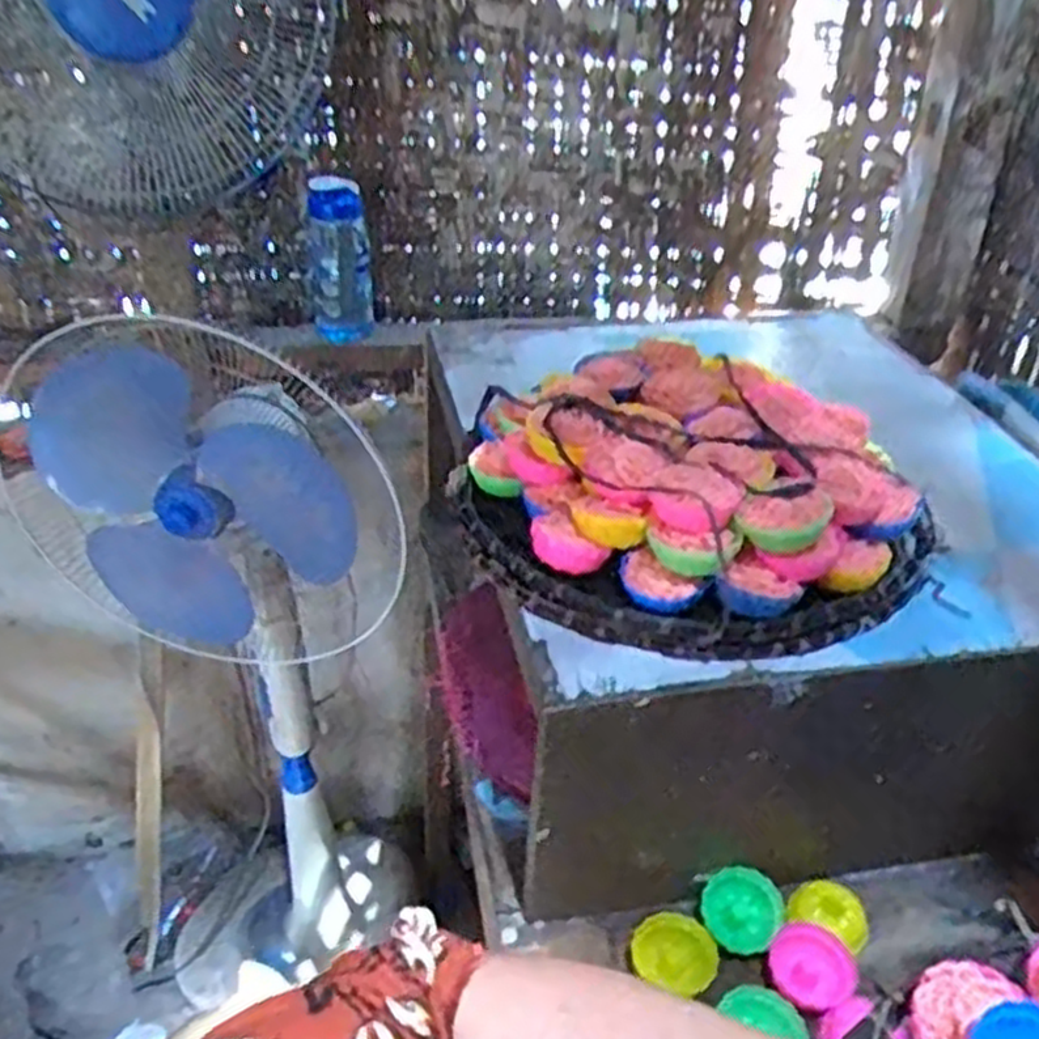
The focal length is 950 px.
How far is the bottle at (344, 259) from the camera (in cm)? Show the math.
Edges: (334, 176), (344, 343)
Physical size ≈ 22.0 cm
Size in the image = sqrt((344 - 334)^2 + (343 - 176)^2) = 167 px
Distance from the camera = focal length * physical size / size in the image = 950 * 22.0 / 167 = 125.1 cm
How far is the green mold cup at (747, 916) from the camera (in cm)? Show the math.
Edges: (741, 865), (741, 956)
Physical size ≈ 7.0 cm
Size in the image = 956 - 865 = 91 px
Distance from the camera = focal length * physical size / size in the image = 950 * 7.0 / 91 = 73.1 cm
